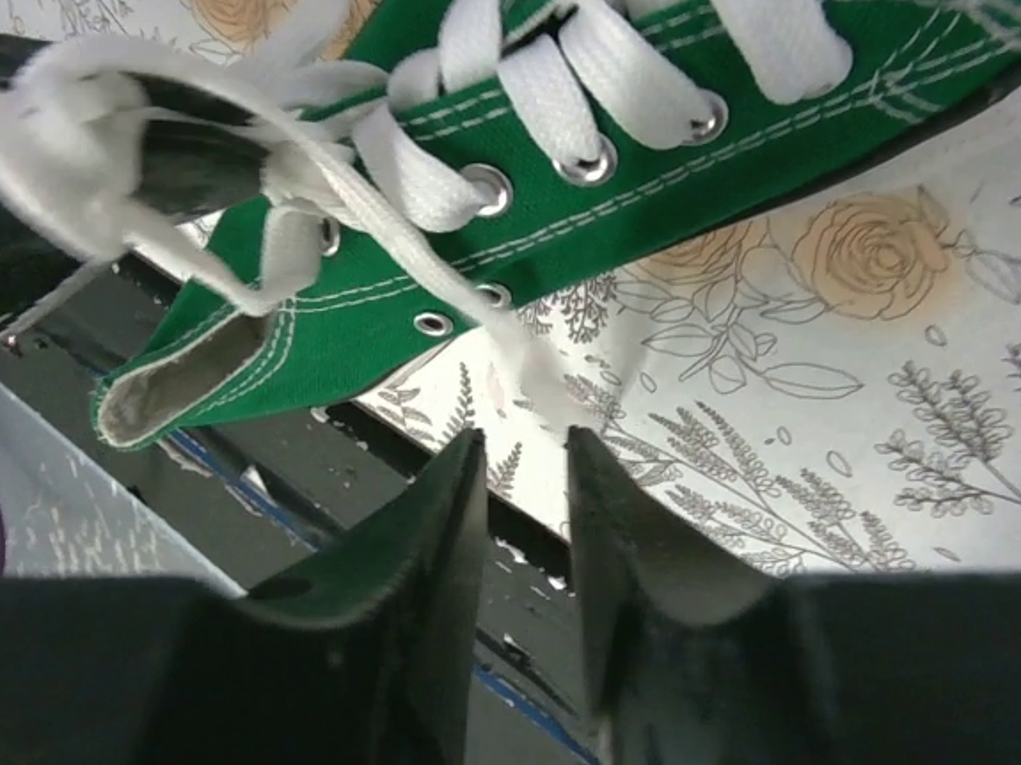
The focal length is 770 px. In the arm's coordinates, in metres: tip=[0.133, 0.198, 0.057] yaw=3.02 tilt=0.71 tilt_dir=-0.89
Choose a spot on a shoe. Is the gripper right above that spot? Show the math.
Shoe: at (691, 68)
Spot straight below the gripper: (639, 350)
Offset right in the picture ≈ 0.030 m
Offset up in the picture ≈ 0.069 m
Picture right, in the arm's axes = (cos(yaw), sin(yaw)) = (cos(3.02), sin(3.02)) = (-0.993, 0.121)
Picture up, in the arm's axes = (-sin(yaw), cos(yaw)) = (-0.121, -0.993)
Move = offset right × picture right + offset up × picture up = 0.030 × (-0.993, 0.121) + 0.069 × (-0.121, -0.993) = (-0.038, -0.065) m
New position = tip + move = (0.133, 0.198) + (-0.038, -0.065) = (0.095, 0.133) m
Distance to move = √((-0.038)² + (-0.065)²) = 0.075 m
Lined up (within 0.02 m)? 0.075 ≥ 0.02, so no
